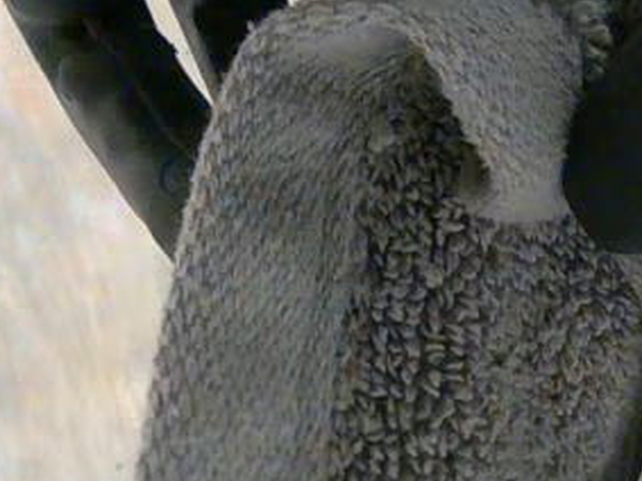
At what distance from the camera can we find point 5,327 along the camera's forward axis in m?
0.64

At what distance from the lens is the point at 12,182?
64.3 cm

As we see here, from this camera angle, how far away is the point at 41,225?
643 mm

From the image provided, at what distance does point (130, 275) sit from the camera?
25.39 inches

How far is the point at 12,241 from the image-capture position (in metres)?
0.64

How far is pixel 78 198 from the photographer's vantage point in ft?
2.11

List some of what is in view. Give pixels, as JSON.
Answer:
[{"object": "towel", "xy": [434, 477]}]

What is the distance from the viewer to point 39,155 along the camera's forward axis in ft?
2.11
